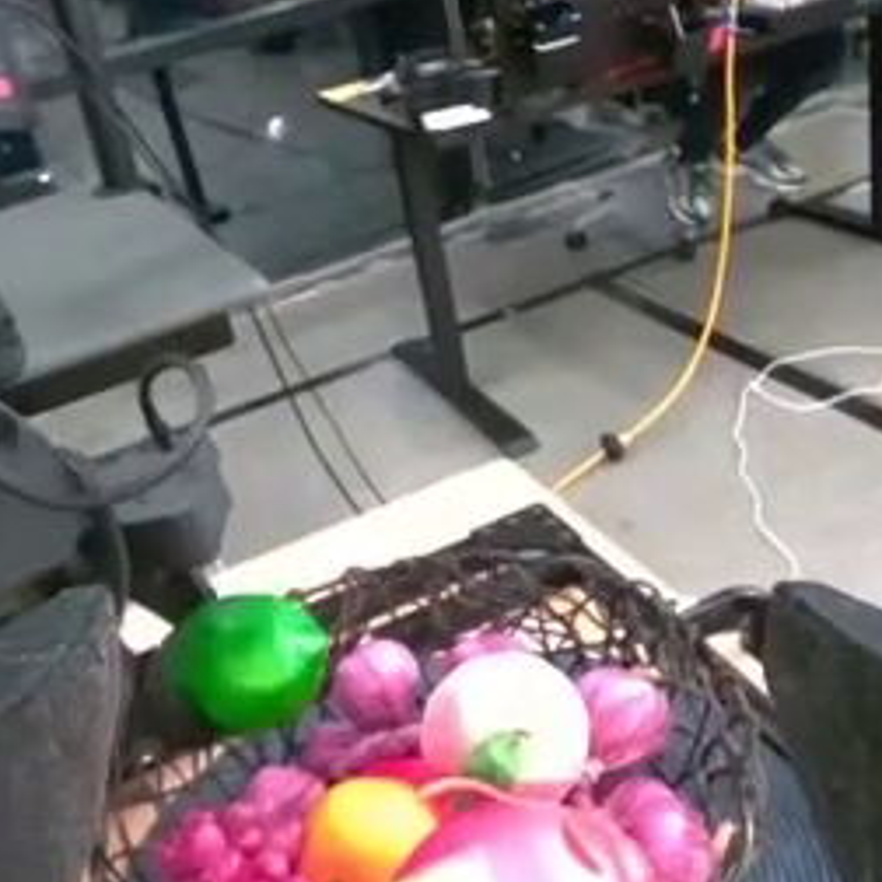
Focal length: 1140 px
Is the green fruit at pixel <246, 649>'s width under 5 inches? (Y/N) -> Y.
